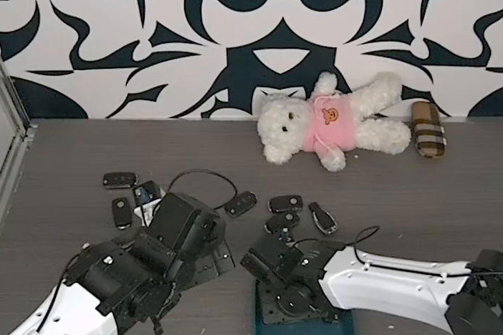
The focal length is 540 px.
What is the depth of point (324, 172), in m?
1.118
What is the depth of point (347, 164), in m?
1.111
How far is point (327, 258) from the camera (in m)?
0.673
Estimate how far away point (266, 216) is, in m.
1.061
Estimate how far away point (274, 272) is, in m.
0.722
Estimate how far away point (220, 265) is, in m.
0.713
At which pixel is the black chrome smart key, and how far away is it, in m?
(322, 217), 1.051 m
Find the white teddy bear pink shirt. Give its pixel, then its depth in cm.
(332, 123), 111.2 cm
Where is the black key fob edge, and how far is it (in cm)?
(277, 205), 106.5 cm
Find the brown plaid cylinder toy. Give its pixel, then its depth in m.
(430, 136), 1.160 m
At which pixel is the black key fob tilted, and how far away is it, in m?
(238, 204), 1.063 m
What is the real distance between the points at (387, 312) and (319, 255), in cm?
11.3
